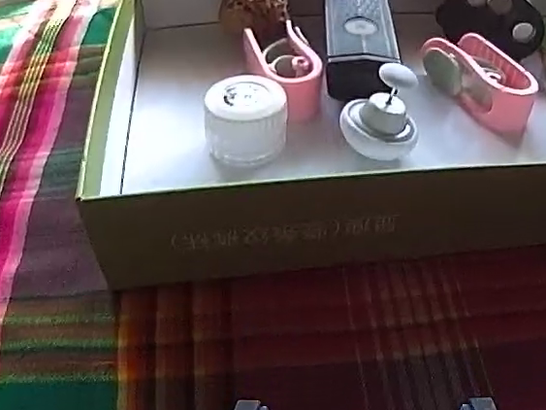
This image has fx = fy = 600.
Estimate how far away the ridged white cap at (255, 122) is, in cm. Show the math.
Real span ≈ 2.6 cm
Edge pixels: (205, 122), (287, 122)
Span in pixels = 287 − 205 = 82 px
Depth = focal length × real span / span in pixels = 600 × 2.6 / 82 = 19.0 cm
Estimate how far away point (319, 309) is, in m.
0.162
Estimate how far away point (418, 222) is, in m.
0.160
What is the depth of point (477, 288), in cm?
17.1
